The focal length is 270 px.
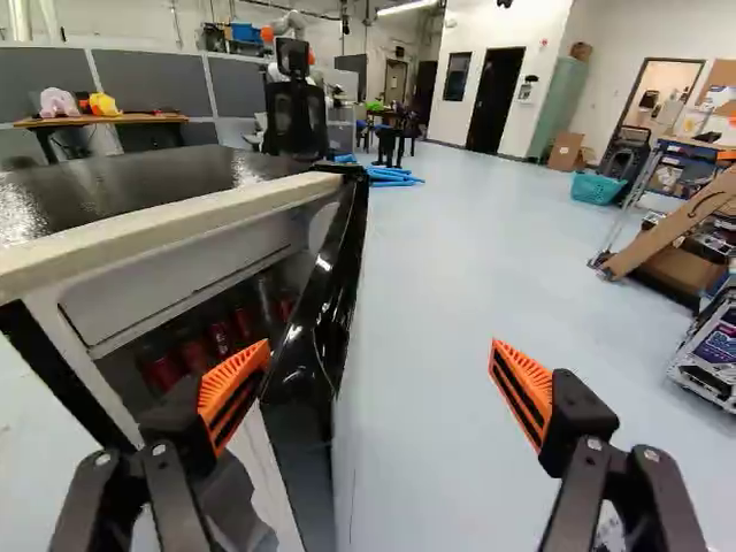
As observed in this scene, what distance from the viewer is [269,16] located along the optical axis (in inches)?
193.33

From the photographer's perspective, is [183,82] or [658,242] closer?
[658,242]

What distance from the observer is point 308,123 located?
173.7 centimetres

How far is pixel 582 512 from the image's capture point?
0.08 m

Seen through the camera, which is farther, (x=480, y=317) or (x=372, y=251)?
(x=372, y=251)

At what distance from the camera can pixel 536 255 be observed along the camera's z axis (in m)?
2.10

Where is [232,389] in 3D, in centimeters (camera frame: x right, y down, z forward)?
(-7.2, 5.0, 13.4)

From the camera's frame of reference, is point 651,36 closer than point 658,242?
No

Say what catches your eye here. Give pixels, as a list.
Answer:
- cans [161,370]

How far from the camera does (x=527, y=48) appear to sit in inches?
190.70

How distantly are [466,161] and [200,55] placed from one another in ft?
14.44

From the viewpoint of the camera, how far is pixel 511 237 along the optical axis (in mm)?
2354

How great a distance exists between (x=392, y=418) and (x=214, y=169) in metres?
0.83

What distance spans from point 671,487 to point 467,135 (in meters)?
7.42

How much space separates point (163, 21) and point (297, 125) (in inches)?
195.70

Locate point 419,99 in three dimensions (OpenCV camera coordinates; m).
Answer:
(1.051, -4.967, 7.181)

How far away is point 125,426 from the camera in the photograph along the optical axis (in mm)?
296

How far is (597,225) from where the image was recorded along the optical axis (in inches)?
110.26
